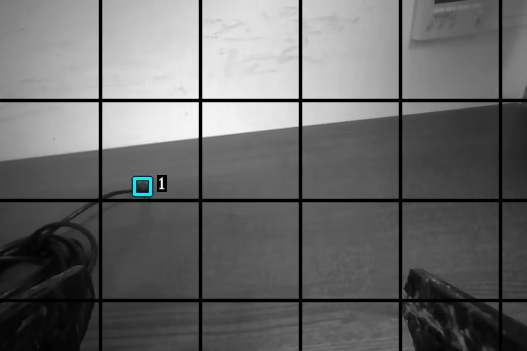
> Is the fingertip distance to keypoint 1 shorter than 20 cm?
No.
